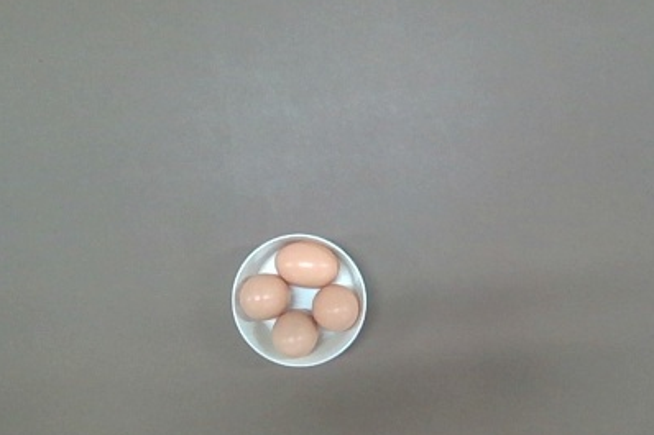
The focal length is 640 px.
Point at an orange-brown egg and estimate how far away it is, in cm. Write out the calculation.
Location: (296, 334)
Edges: (278, 350), (311, 318)
Span in the image = √((311 - 278)² + (350 - 318)²) = 46 px
Real span ≈ 4.0 cm
Depth = focal length · real span / span in the image = 640 · 4.0 / 46 = 55.7 cm
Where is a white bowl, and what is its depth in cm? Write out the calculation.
Location: (258, 263)
Edges: (299, 233), (299, 366)
Span in the image = 366 - 233 = 133 px
Real span ≈ 12.1 cm
Depth = focal length · real span / span in the image = 640 · 12.1 / 133 = 58.2 cm
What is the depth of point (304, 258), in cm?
57.0
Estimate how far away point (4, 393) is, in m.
0.617
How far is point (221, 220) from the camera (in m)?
0.603
